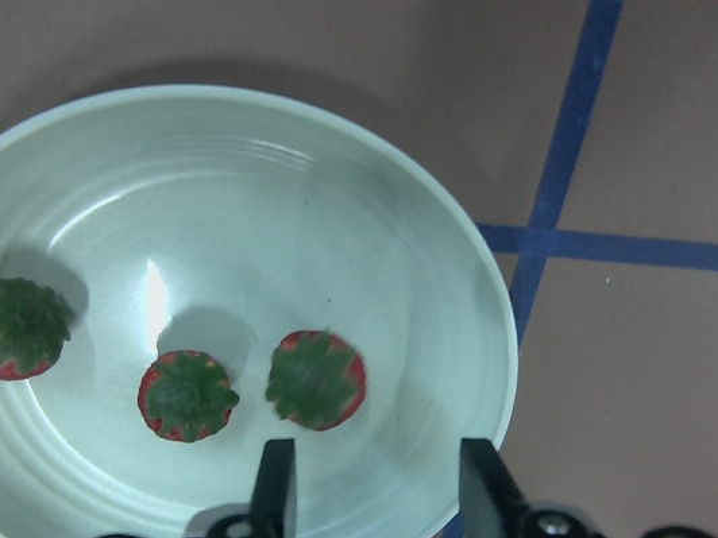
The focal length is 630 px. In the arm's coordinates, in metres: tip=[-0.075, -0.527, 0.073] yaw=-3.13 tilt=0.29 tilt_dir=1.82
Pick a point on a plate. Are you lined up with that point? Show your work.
Plate: at (217, 221)
Going straight down, the gripper lands at: (358, 345)
Offset right in the picture ≈ -0.042 m
Offset up in the picture ≈ 0.047 m
Picture right, in the arm's axes = (cos(yaw), sin(yaw)) = (cos(-3.13), sin(-3.13)) = (-1.000, -0.012)
Picture up, in the arm's axes = (-sin(yaw), cos(yaw)) = (0.012, -1.000)
Move = offset right × picture right + offset up × picture up = -0.042 × (-1.000, -0.012) + 0.047 × (0.012, -1.000) = (0.043, -0.046) m
Target = tip + move = (-0.075, -0.527) + (0.043, -0.046) = (-0.032, -0.573) m
Distance to move = √(0.043² + (-0.046)²) = 0.063 m
Lined up (within 0.02 m)? 0.063 ≥ 0.02, so no
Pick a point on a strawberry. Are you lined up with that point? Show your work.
Strawberry: at (14, 324)
Going straight down, the gripper lands at: (358, 345)
Offset right in the picture ≈ -0.102 m
Offset up in the picture ≈ 0.025 m
Picture right, in the arm's axes = (cos(yaw), sin(yaw)) = (cos(-3.13), sin(-3.13)) = (-1.000, -0.012)
Picture up, in the arm's axes = (-sin(yaw), cos(yaw)) = (0.012, -1.000)
Move = offset right × picture right + offset up × picture up = -0.102 × (-1.000, -0.012) + 0.025 × (0.012, -1.000) = (0.102, -0.024) m
Target = tip + move = (-0.075, -0.527) + (0.102, -0.024) = (0.027, -0.551) m
Distance to move = √(0.102² + (-0.024)²) = 0.105 m
Lined up (within 0.02 m)? 0.105 ≥ 0.02, so no
